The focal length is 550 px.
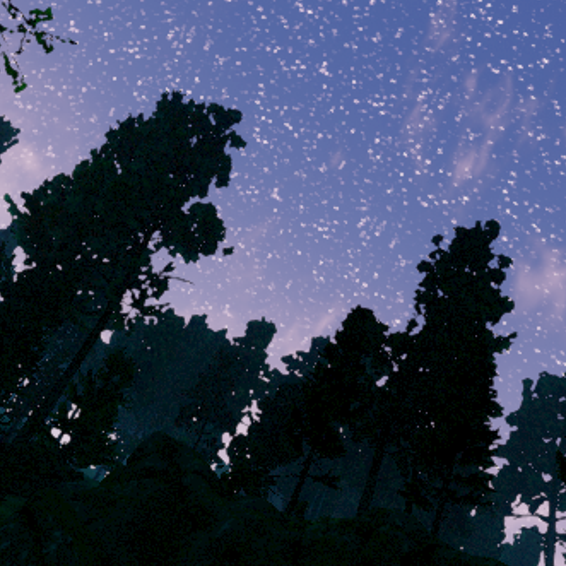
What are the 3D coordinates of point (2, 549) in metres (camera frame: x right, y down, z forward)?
(-9.00, 8.39, 16.75)

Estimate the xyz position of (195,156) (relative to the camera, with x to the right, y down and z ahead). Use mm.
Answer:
(-12868, -17895, 74348)

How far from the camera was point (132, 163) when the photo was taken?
72474 mm

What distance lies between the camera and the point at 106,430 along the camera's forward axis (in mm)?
54142

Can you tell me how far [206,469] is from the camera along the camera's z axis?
114 ft

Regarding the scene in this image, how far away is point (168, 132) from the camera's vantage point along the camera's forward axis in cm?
7190

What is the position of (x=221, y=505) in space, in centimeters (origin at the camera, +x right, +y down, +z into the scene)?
(-374, 1174, 3043)

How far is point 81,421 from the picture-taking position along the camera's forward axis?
4902 centimetres

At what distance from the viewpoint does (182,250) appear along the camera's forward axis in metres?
73.4

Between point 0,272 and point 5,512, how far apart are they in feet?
134

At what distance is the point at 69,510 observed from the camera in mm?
19979

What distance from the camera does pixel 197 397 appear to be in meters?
78.6

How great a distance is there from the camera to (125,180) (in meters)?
63.5
